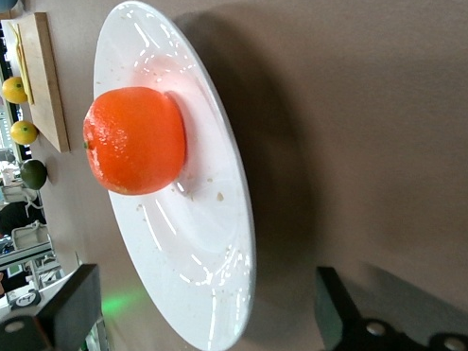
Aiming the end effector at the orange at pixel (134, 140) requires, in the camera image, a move up.
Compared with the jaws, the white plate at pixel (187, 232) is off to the left.
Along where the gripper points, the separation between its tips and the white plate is 10.7 cm.
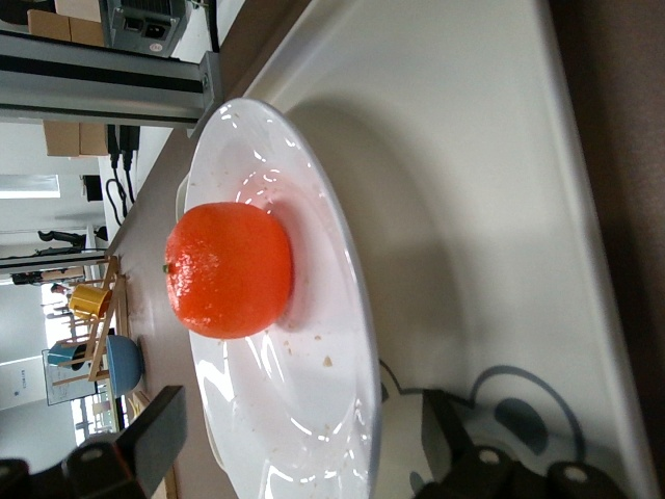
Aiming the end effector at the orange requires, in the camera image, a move up.
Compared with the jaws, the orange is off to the left.
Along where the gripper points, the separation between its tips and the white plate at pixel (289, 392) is 6.6 cm.
